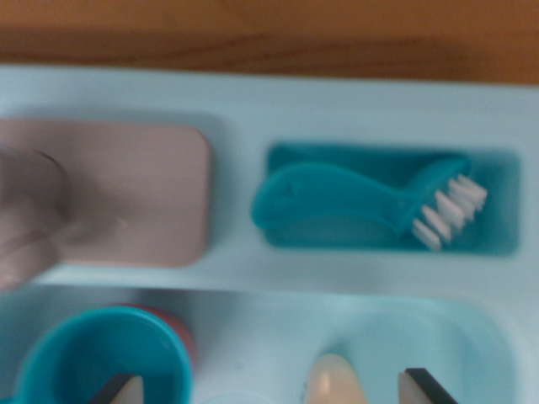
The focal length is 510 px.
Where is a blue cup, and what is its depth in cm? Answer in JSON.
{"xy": [104, 342], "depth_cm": 22.2}
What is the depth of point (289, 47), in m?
0.29
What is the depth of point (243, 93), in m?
0.19
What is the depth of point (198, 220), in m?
0.17
